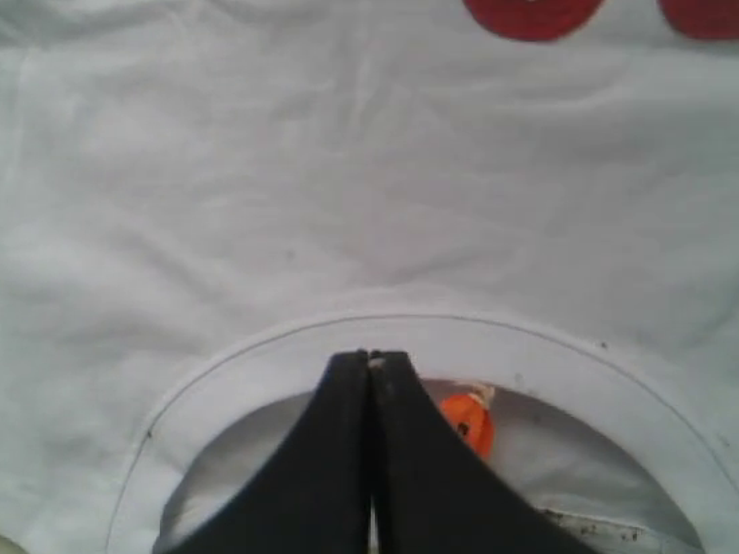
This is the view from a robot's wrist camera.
Can you tell which is nearer the fingertips, the collar at 578,375 or the red logo at 527,19? The collar.
